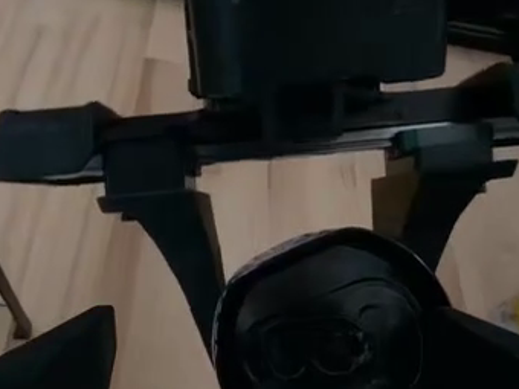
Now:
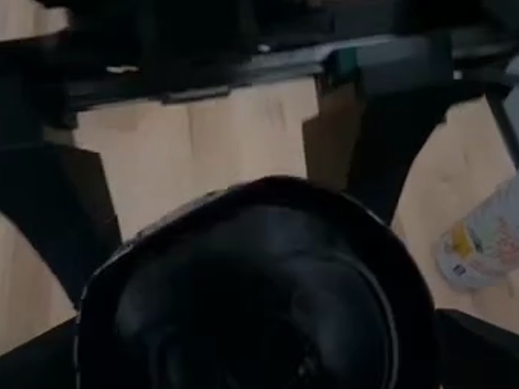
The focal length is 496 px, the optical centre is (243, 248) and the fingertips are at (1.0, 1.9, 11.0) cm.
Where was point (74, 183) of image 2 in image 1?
[202, 219]
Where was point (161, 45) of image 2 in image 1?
[277, 125]
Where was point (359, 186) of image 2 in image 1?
[411, 238]
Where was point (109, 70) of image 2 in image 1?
[232, 139]
